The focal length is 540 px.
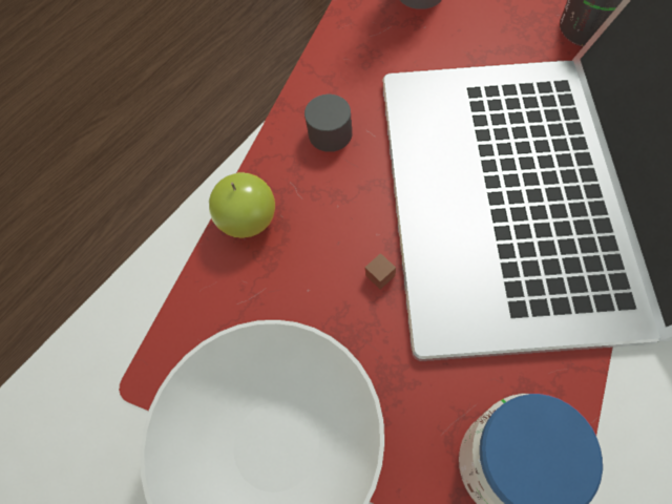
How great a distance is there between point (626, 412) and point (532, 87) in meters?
0.340

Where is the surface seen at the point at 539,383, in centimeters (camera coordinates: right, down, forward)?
(17.4, 11.3, 45.2)

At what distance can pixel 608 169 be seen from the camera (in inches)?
20.52

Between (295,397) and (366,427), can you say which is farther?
(295,397)

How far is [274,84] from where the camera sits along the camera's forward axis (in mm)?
1801

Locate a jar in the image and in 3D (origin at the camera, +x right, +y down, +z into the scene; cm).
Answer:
(531, 454), at (12.6, 13.0, 34.1)

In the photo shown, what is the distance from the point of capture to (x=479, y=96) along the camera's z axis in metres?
0.571

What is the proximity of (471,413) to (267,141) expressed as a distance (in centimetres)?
34.3

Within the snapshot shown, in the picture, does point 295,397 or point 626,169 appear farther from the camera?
point 626,169

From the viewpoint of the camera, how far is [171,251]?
534mm

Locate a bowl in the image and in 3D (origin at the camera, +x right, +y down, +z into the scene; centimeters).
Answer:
(264, 422), at (-6.0, 14.2, 45.3)

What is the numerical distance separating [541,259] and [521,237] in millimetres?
28

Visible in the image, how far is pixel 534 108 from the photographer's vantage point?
56.0 centimetres

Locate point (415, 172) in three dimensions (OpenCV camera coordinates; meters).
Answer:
(0.080, -0.080, 0.537)

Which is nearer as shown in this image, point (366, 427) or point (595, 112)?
point (366, 427)

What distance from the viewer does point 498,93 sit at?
0.571 m

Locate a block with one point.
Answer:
(380,271)

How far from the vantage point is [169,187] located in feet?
5.432

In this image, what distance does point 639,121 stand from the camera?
48.5cm

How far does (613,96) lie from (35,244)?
5.189 ft

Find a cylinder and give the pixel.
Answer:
(329, 122)
